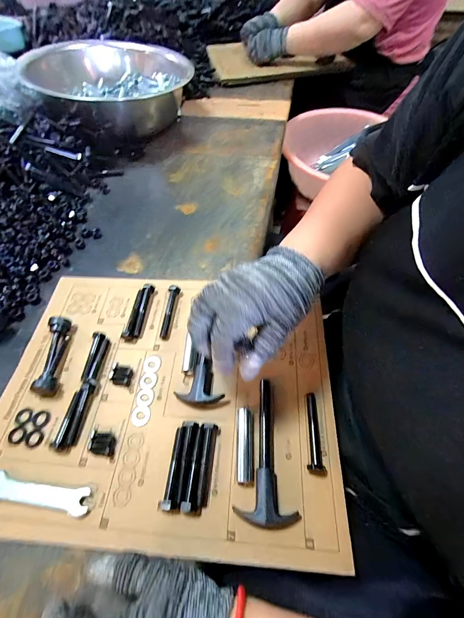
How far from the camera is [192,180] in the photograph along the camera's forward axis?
560 millimetres

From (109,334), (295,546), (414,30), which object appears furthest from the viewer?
(414,30)

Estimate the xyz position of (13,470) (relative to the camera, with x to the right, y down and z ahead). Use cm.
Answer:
(-22.0, 16.2, 28.7)

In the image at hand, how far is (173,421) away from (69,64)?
0.851m

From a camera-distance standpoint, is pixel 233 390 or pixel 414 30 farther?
pixel 414 30

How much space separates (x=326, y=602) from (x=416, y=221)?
0.344 meters

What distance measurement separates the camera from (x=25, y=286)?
41.8 cm

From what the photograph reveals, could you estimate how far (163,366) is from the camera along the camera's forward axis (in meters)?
0.344

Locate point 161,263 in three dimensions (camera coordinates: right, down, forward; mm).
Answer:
(-112, -72, 450)

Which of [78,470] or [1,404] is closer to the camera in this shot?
[78,470]

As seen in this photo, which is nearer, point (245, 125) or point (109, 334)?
point (109, 334)

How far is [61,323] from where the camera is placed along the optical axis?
0.363 m

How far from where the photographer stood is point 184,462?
0.905 feet

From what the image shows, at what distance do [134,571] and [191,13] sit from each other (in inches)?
57.02

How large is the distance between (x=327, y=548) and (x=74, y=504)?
0.231m

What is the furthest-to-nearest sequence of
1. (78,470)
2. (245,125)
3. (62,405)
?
(245,125) → (62,405) → (78,470)

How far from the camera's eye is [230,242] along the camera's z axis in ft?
1.517

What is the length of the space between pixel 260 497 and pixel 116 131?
686 mm

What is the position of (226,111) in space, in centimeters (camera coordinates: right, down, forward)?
(-1.4, -50.1, 72.3)

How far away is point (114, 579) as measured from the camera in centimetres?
20.5

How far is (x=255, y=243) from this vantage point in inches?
18.26

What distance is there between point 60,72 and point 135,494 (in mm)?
890

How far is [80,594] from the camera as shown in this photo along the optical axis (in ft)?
0.779
